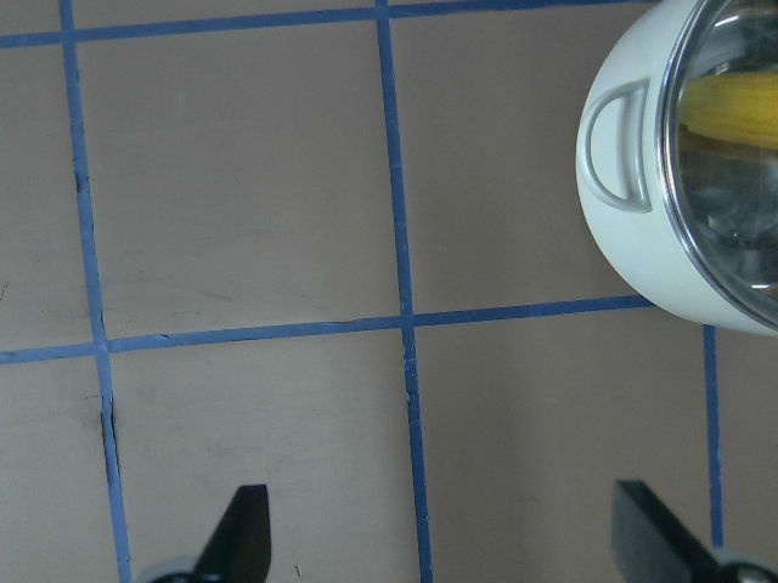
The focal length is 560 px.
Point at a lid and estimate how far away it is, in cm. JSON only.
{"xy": [717, 134], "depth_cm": 37.0}
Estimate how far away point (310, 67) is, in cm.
42.9
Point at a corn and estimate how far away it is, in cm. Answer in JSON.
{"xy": [731, 106], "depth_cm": 35.2}
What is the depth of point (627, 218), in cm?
34.4
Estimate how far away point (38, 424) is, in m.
0.438
